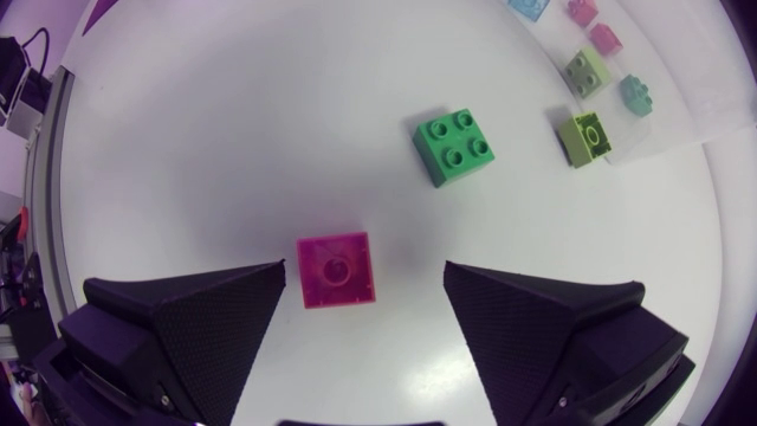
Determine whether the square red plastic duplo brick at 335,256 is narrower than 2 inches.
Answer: yes
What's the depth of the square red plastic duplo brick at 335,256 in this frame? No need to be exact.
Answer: around 5 inches
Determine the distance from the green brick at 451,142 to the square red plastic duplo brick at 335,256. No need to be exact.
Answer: around 3 inches
